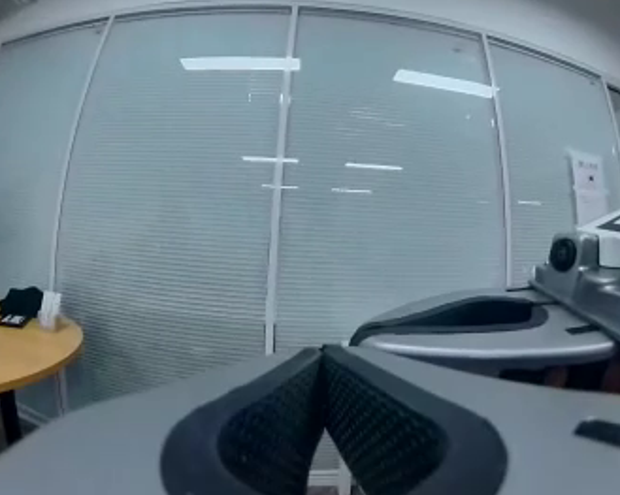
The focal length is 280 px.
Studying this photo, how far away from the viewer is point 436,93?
1.18 metres

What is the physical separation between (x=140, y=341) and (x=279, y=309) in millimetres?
645

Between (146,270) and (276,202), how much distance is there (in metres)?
0.64

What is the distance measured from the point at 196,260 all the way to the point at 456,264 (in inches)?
44.25

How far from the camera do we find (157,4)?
44.14 inches

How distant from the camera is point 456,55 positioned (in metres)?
1.19

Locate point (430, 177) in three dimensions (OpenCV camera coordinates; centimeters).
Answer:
(54.2, -30.3, 118.4)

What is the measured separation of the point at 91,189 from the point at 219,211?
0.67 metres

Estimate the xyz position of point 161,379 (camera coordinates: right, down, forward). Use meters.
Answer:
(-0.652, 0.600, 1.156)

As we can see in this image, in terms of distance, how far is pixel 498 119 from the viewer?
118.4cm

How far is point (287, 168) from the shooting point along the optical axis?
1165mm

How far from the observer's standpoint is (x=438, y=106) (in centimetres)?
118.3

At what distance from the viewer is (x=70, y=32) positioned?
3.672 feet

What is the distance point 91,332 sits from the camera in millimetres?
1145

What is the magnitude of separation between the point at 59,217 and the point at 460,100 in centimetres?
207.3

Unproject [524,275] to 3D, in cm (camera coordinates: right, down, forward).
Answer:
(104.1, 16.9, 120.2)

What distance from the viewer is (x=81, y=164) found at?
1.13 m

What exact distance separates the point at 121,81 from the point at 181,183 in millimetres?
682
